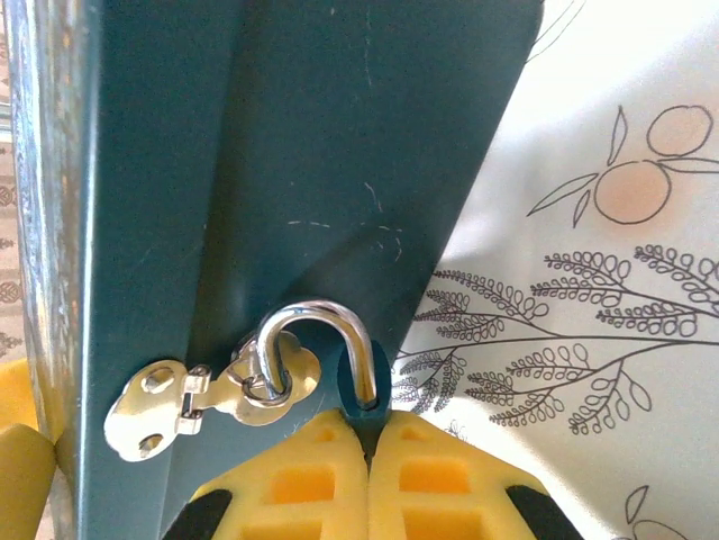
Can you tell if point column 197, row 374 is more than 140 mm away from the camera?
Nope.
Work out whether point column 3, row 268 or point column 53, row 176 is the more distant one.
Point column 3, row 268.
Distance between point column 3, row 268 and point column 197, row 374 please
728 mm.
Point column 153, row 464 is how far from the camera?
83 mm.
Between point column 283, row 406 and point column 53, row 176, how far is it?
56 mm.
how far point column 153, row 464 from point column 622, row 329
89 mm.
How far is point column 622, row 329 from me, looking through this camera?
76 mm.
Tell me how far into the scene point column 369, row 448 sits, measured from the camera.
78 mm.
